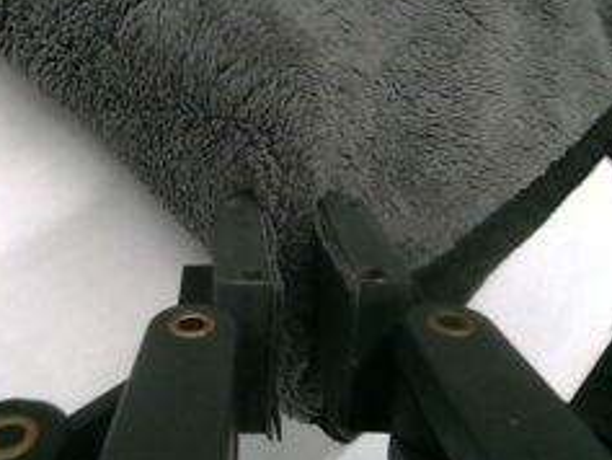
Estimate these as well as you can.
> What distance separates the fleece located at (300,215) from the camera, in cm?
In this image, the depth of the fleece located at (300,215) is roughly 10.3 cm.
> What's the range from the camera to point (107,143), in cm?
From the lens, point (107,143) is about 11.3 cm away.
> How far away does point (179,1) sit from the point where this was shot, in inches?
Seen from the camera, point (179,1) lies at a depth of 4.7 in.
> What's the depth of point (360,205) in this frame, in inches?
The camera is separated from point (360,205) by 4.0 in.
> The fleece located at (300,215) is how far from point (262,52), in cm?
Straight-line distance, point (262,52) to the fleece located at (300,215): 4.1 cm.
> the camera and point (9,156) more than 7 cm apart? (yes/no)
Yes
